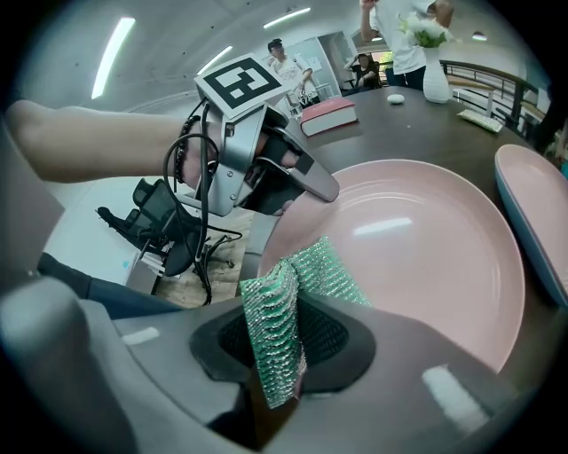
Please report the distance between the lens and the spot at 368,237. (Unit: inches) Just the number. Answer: 5.2
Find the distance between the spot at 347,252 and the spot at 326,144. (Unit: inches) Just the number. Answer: 11.1
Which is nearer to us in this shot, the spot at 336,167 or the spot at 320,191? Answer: spot at 320,191
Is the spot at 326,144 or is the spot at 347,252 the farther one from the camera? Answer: spot at 326,144
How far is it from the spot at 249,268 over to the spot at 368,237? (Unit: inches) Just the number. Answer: 6.2
